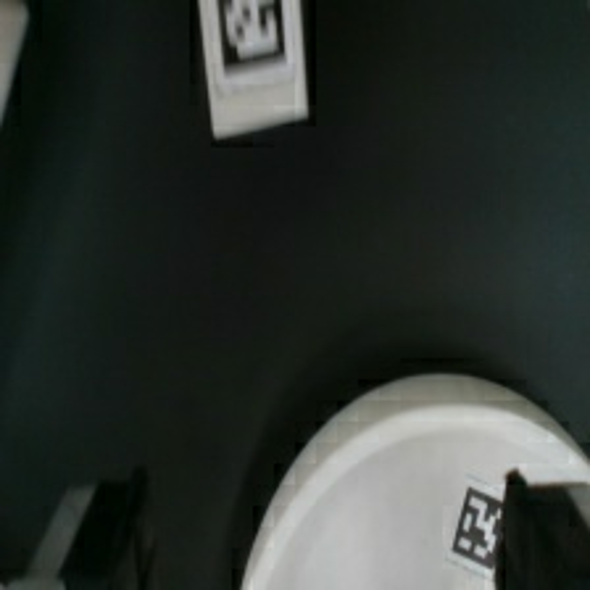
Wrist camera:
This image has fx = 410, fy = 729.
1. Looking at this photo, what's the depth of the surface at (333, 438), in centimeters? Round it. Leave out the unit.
18
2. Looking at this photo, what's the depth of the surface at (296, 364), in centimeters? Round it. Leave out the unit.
19
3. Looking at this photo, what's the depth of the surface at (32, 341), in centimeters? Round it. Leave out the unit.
19
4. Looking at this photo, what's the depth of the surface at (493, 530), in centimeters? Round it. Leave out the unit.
19
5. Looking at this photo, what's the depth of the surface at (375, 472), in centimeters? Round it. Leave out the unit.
19
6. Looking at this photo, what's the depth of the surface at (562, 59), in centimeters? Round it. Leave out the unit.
16
